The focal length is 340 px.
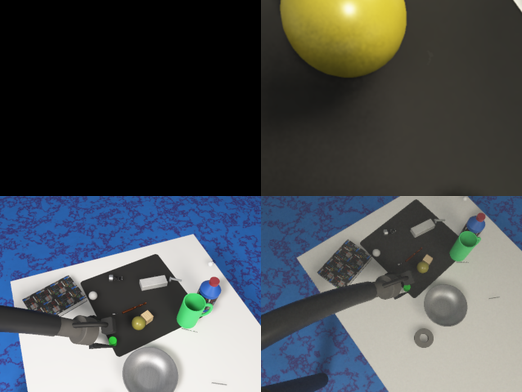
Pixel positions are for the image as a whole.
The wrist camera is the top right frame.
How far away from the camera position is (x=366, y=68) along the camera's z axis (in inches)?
4.88

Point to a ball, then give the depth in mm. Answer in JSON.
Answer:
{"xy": [343, 13], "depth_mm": 109}

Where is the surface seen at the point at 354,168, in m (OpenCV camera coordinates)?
(-0.013, 0.026, 0.124)

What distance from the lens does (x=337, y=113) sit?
0.138m

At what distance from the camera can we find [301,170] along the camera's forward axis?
13.0cm

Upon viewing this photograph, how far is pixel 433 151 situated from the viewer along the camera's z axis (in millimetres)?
118

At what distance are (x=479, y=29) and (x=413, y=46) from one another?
29 mm

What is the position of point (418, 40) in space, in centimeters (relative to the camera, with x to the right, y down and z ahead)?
(1.2, -2.5, 14.6)

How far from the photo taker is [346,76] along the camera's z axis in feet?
0.424

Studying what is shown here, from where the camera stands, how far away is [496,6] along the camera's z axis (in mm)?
144

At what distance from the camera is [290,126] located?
0.465ft

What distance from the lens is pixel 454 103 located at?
126 millimetres
